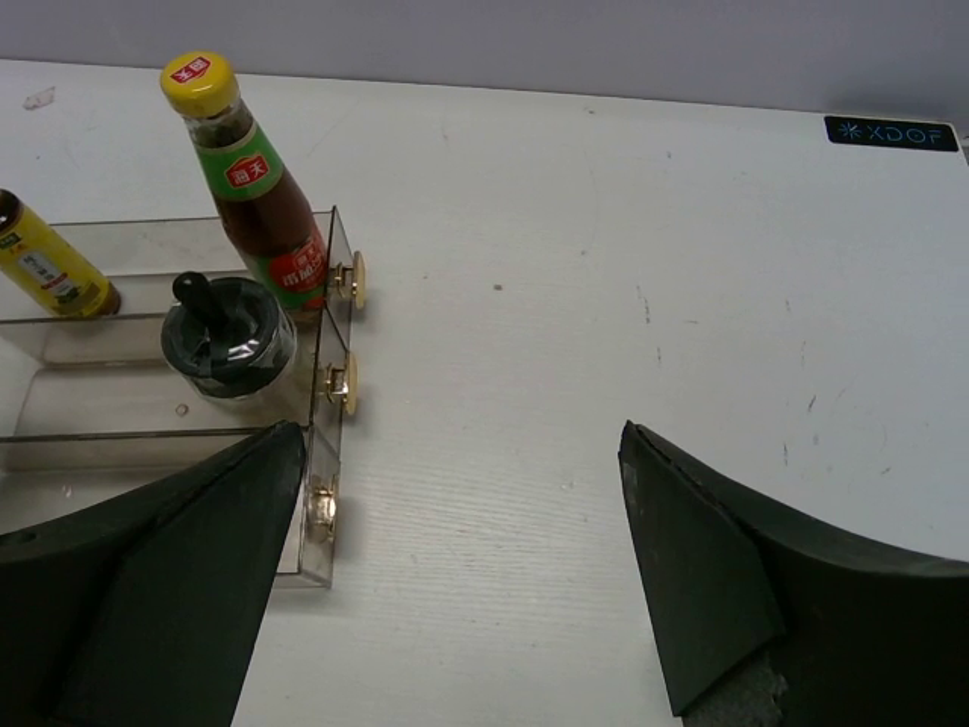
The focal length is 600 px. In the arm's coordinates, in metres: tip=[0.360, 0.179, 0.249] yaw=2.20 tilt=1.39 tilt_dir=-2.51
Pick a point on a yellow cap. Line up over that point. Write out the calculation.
Yellow cap: at (200, 84)
Spot straight below the gripper: (486, 586)
Error right in the picture ≈ -0.127 m
Error up in the picture ≈ 0.186 m
Picture right, in the arm's axes = (cos(yaw), sin(yaw)) = (cos(2.20), sin(2.20)) = (-0.589, 0.808)
Picture up, in the arm's axes = (-sin(yaw), cos(yaw)) = (-0.808, -0.589)
Move = error right × picture right + error up × picture up = -0.127 × (-0.589, 0.808) + 0.186 × (-0.808, -0.589) = (-0.075, -0.212) m
Goal = tip + move = (0.360, 0.179) + (-0.075, -0.212) = (0.285, -0.033) m
Length of the move = √((-0.075)² + (-0.212)²) = 0.225 m
Already lined up (within 0.02 m)? 0.225 ≥ 0.02, so no
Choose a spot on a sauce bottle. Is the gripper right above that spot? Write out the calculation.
Sauce bottle: at (261, 203)
Spot straight below the gripper: (486, 586)
Error right in the picture ≈ -0.122 m
Error up in the picture ≈ 0.179 m
Picture right, in the arm's axes = (cos(yaw), sin(yaw)) = (cos(2.20), sin(2.20)) = (-0.589, 0.808)
Picture up, in the arm's axes = (-sin(yaw), cos(yaw)) = (-0.808, -0.589)
Move = error right × picture right + error up × picture up = -0.122 × (-0.589, 0.808) + 0.179 × (-0.808, -0.589) = (-0.073, -0.204) m
Goal = tip + move = (0.360, 0.179) + (-0.073, -0.204) = (0.287, -0.025) m
Length of the move = √((-0.073)² + (-0.204)²) = 0.217 m
Lined up (within 0.02 m)? 0.217 ≥ 0.02, so no
